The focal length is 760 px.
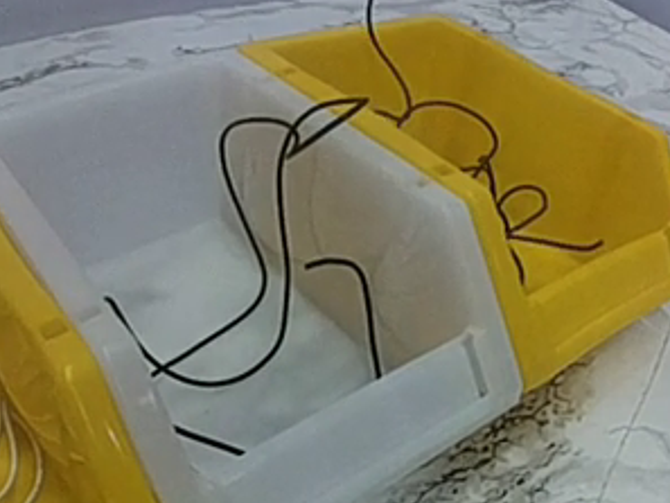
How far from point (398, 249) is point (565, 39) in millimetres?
436

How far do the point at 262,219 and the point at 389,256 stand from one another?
79 millimetres

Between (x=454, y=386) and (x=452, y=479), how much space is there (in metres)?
0.039

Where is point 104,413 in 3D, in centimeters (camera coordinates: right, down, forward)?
(-5.4, 3.5, 16.8)

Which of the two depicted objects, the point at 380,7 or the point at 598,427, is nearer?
the point at 598,427

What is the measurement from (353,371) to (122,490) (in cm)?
12.3

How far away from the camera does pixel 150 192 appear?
0.316 meters

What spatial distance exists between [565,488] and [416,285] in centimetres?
8.6

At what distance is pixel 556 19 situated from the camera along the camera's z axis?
2.143 feet

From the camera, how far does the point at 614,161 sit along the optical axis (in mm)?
312

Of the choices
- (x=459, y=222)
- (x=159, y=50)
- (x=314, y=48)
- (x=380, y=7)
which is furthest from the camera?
(x=380, y=7)

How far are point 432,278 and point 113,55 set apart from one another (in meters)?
0.349

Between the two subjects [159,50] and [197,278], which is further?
[159,50]

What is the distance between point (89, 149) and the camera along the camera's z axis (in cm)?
28.5

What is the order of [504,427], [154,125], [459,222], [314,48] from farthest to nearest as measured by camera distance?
[314,48] → [154,125] → [504,427] → [459,222]

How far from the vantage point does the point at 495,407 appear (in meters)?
0.232

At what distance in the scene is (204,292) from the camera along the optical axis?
12.08 inches

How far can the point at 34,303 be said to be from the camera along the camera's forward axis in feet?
0.602

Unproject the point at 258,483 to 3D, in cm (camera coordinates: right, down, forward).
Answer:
(-2.0, 5.8, 18.7)

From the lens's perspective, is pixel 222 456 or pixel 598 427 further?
pixel 598 427

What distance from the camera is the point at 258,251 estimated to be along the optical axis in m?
0.325

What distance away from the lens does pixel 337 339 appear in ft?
0.948

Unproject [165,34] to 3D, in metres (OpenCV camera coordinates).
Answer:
(-0.125, -0.158, 0.534)
